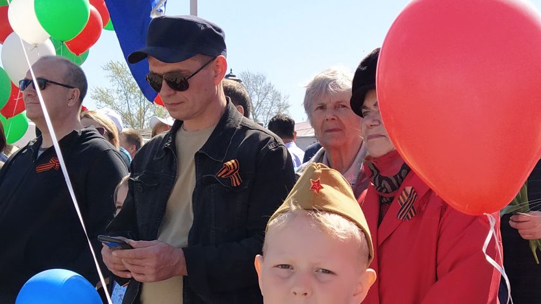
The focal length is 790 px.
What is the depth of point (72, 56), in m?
7.30
